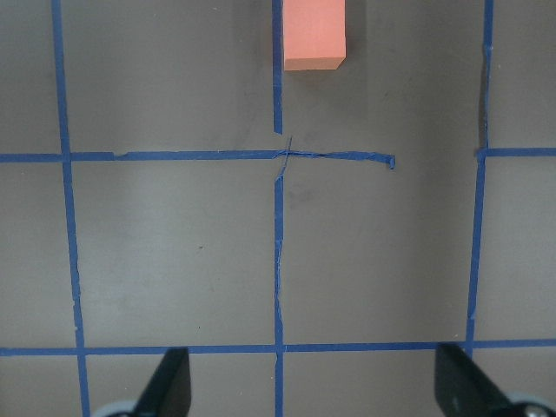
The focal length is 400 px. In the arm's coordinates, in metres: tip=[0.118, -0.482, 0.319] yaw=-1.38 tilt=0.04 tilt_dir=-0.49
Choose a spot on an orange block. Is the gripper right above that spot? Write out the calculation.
Orange block: at (314, 22)
Going straight down, the gripper lands at: (285, 238)
Gap right in the picture: about 0.032 m
Gap up in the picture: about 0.223 m
Picture right, in the arm's axes = (cos(yaw), sin(yaw)) = (cos(-1.38), sin(-1.38)) = (0.190, -0.982)
Picture up, in the arm's axes = (-sin(yaw), cos(yaw)) = (0.982, 0.190)
Move = gap right * picture right + gap up * picture up = 0.032 * (0.190, -0.982) + 0.223 * (0.982, 0.190) = (0.225, 0.011) m
New position = tip + move = (0.118, -0.482) + (0.225, 0.011) = (0.343, -0.471) m
Distance to move = sqrt(0.225^2 + 0.011^2) = 0.225 m
Lined up (within 0.02 m)? 0.225 >= 0.02, so no
